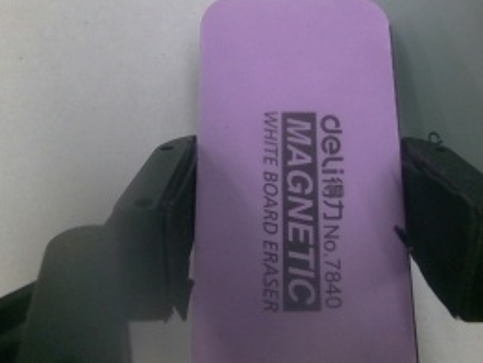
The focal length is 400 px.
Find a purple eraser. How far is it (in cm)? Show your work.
Location: (302, 295)
Endpoints: (198, 180), (400, 180)
Size in pixels = 400 - 198 = 202 px
True size ≈ 4.2 cm
Depth = focal length × true size / size in pixels = 400 × 4.2 / 202 = 8.3 cm
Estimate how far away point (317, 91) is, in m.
0.086
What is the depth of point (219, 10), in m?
0.091
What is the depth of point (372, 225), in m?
0.080
